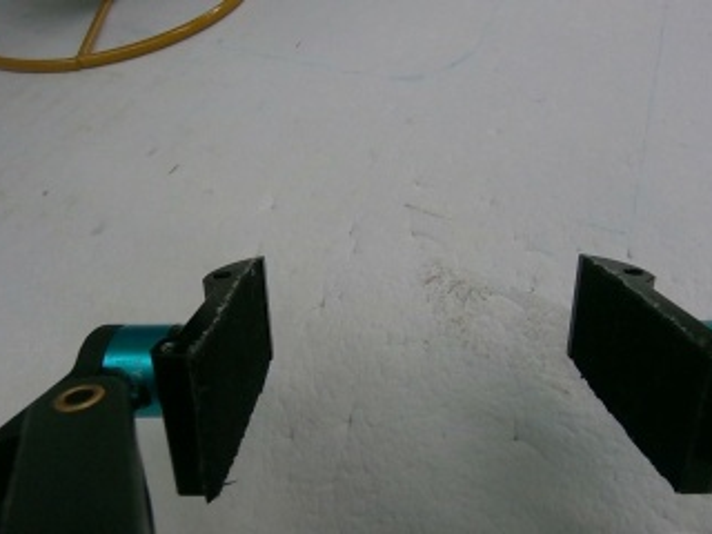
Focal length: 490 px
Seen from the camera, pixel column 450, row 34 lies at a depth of nine inches.
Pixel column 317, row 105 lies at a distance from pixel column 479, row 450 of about six inches.
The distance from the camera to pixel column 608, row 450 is four inches.
